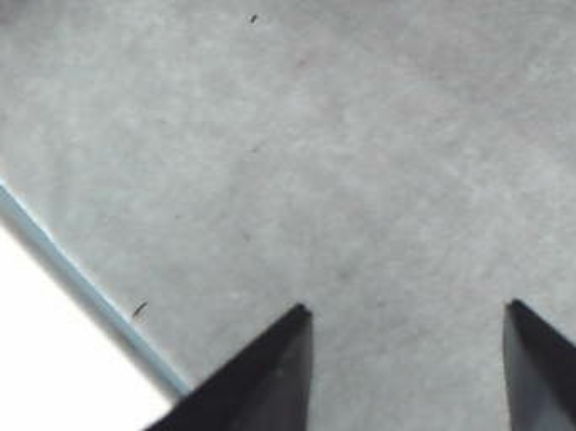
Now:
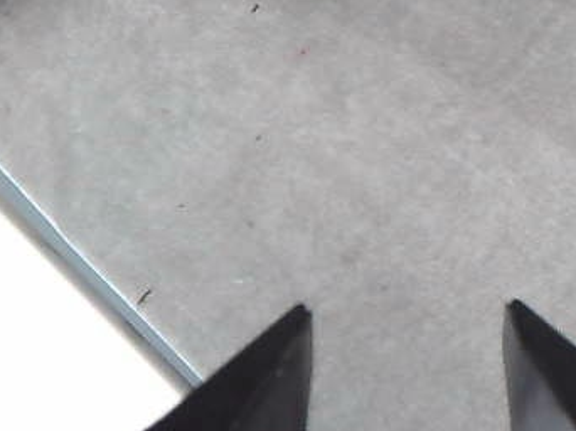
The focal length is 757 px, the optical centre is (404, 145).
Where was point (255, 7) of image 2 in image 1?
[253, 18]
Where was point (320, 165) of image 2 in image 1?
[318, 179]
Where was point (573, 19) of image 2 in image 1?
[573, 34]
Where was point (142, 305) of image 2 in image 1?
[136, 318]
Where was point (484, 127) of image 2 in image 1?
[483, 142]
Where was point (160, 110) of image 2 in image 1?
[157, 120]
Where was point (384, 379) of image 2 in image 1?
[381, 397]
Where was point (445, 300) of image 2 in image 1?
[442, 317]
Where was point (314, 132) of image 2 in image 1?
[311, 145]
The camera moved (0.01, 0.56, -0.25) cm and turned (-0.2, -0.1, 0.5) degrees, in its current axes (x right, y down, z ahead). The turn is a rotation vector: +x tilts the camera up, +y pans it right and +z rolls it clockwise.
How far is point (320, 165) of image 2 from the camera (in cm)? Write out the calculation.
Same point in image 1: (318, 179)
Lens distortion: small
Corrected for the turn = (318, 179) rotated by (0.2, 0.1, -0.5) degrees = (320, 177)
Parallax in y = 177 − 165 = 12 px
Pixels from centre = 177 − 145 = 32 px
Depth = (focal length × move down − pixels from centre × move ahead) ÷ parallax = (757 × 0.56 − 32 × (-0.25)) ÷ 12 = (423.92 − (-8)) ÷ 12 = 431.92 ÷ 12 = 36.0 cm
